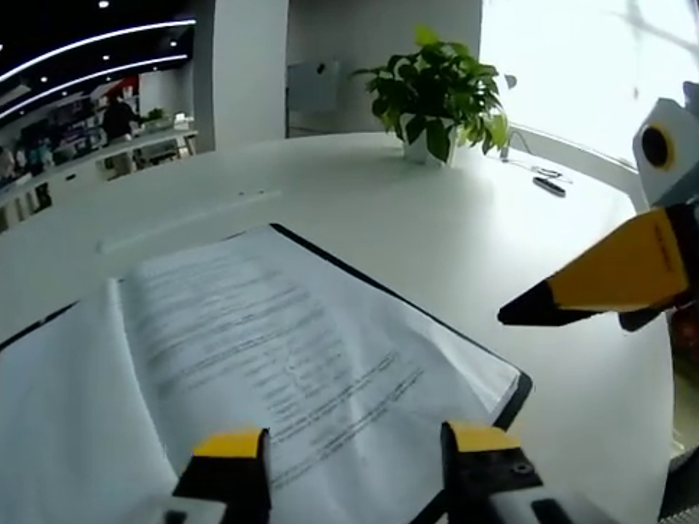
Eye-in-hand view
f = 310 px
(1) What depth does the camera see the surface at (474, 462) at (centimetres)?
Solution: 7.3
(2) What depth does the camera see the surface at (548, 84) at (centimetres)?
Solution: 153.4
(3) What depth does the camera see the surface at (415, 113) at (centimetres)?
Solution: 64.2
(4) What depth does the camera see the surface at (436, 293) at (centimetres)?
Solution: 25.2
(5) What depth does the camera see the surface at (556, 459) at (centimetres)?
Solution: 11.5
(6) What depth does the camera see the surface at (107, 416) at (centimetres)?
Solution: 11.7
